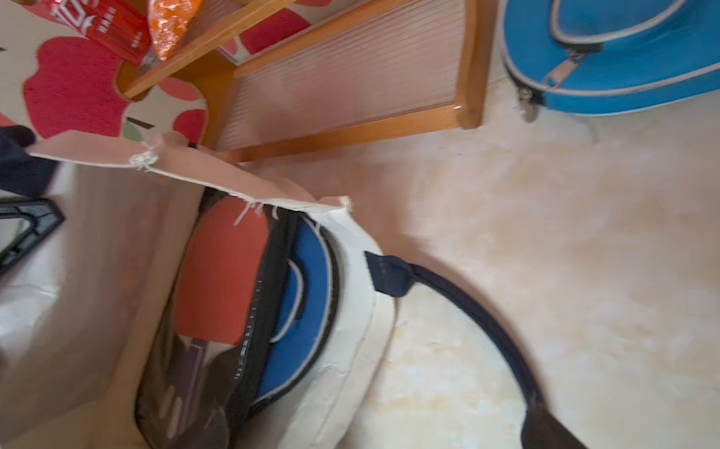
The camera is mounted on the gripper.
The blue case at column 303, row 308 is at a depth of 12.7 in.
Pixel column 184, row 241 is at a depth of 16.6 in.
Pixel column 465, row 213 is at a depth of 11.6 in.
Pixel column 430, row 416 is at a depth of 10.1 in.
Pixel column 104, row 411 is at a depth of 14.5 in.
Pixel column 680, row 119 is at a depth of 8.7 in.
